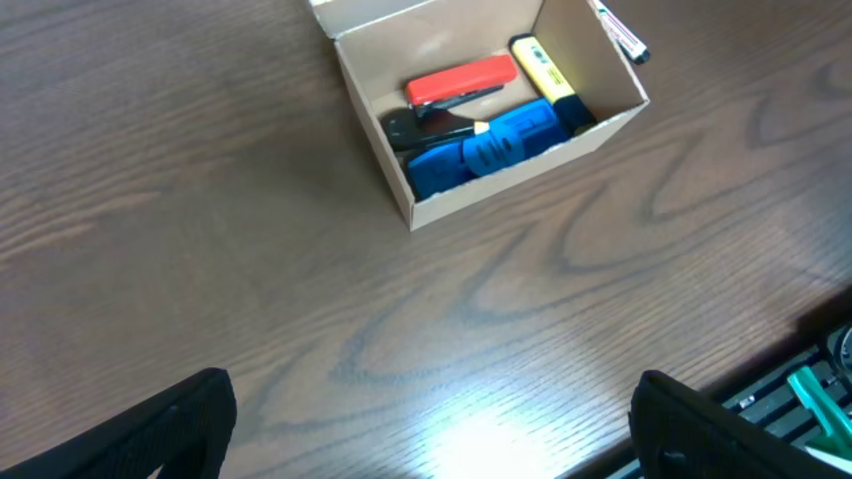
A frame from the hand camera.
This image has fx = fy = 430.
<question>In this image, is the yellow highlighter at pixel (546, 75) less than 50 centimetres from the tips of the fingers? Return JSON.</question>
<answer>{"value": true}</answer>
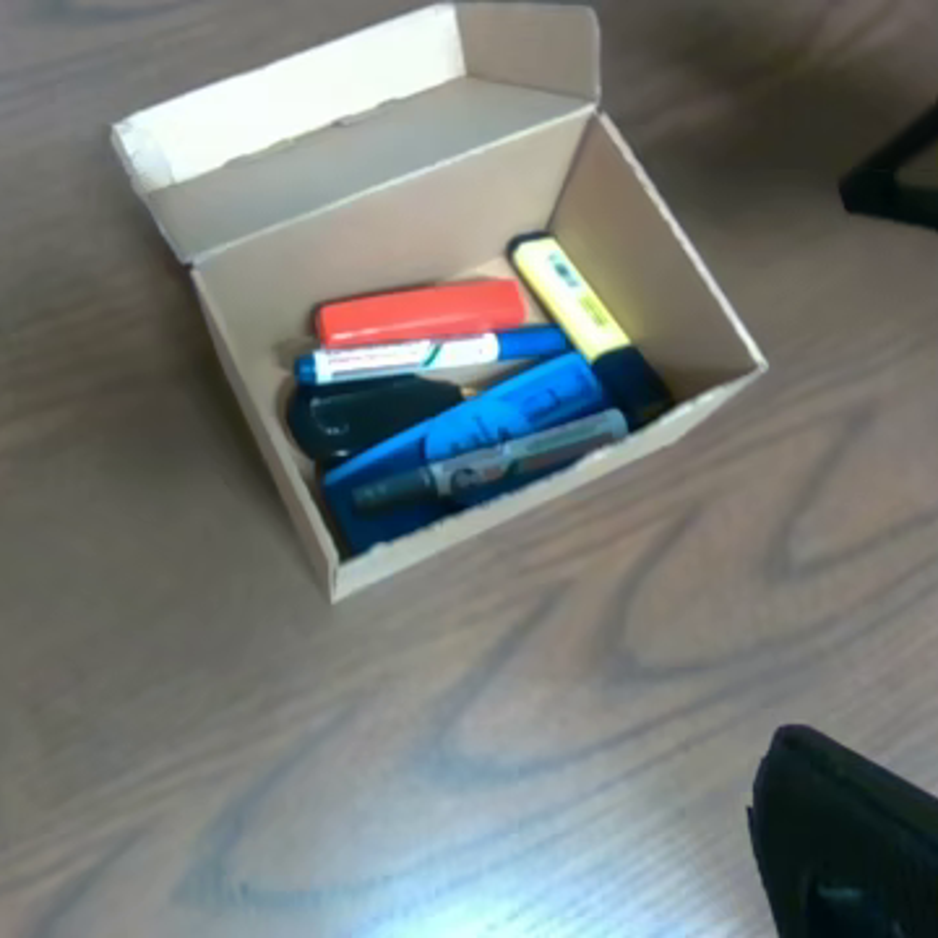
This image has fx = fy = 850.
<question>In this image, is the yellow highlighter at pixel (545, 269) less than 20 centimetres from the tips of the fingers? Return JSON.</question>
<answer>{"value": false}</answer>
